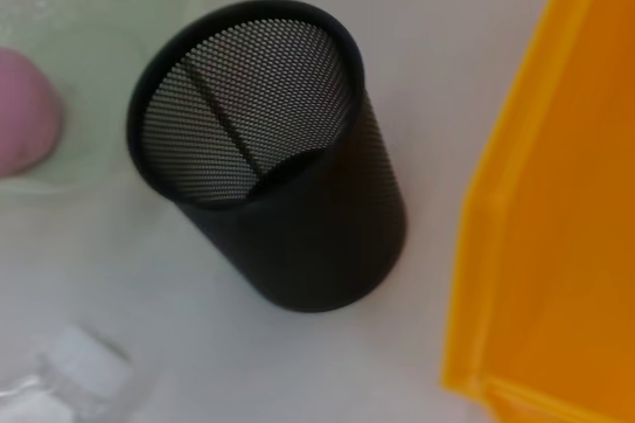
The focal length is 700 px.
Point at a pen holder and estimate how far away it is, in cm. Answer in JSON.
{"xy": [290, 187], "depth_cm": 21.6}
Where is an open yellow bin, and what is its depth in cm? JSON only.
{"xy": [604, 198], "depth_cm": 29.3}
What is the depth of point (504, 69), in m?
0.335
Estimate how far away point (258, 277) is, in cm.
27.7
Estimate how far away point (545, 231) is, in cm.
25.2
